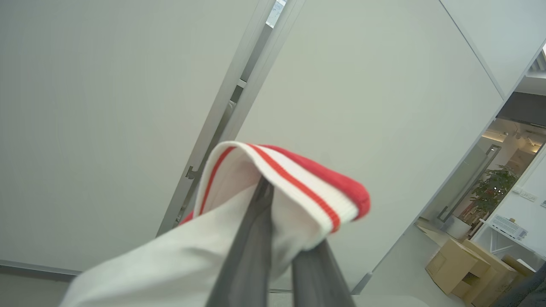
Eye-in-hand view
In this image, the depth of point [68, 99] is roughly 43.2 centimetres.
Out of point [349, 38] and point [319, 154], the one further from the camera is point [319, 154].
Point [58, 25] is at a depth of 36.4 centimetres.
The camera is separated from point [156, 70] by 45.6 centimetres.
